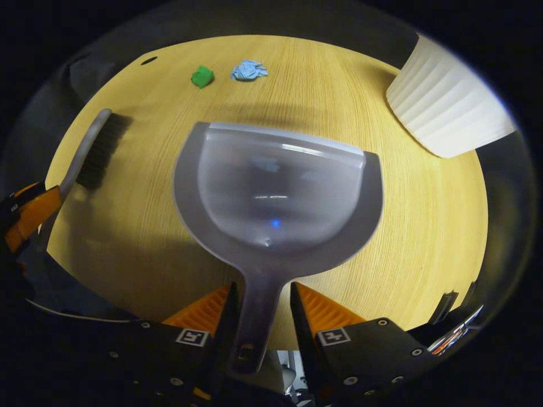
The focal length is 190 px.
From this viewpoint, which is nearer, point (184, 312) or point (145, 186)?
point (184, 312)

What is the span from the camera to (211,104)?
0.679 feet

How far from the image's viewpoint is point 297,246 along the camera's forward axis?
0.531 ft

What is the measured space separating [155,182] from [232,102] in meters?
0.158

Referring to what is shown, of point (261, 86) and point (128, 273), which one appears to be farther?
point (261, 86)

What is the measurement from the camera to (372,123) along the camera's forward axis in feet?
0.678

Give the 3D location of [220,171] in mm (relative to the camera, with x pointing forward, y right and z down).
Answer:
(166, -48, -35)

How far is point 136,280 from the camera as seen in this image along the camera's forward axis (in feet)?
0.508

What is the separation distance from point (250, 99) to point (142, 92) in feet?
0.769

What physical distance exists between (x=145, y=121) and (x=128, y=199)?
5.53 inches

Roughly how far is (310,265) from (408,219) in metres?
0.152

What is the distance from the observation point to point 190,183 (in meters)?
0.151

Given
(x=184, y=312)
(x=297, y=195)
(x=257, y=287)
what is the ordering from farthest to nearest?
(x=297, y=195), (x=257, y=287), (x=184, y=312)

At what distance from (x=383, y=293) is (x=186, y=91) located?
42.6cm

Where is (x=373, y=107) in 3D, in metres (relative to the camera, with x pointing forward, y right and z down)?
(0.215, 0.165, -0.173)

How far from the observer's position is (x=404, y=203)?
0.604ft

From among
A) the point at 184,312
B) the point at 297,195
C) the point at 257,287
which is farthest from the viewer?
the point at 297,195

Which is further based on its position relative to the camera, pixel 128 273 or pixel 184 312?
pixel 128 273

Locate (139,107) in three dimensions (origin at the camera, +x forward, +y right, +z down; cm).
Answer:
(20.6, -22.4, -19.2)

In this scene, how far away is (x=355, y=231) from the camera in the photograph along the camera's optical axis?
150 mm

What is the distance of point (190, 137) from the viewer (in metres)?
0.146

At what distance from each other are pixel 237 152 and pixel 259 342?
0.194 meters

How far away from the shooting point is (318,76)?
0.744ft
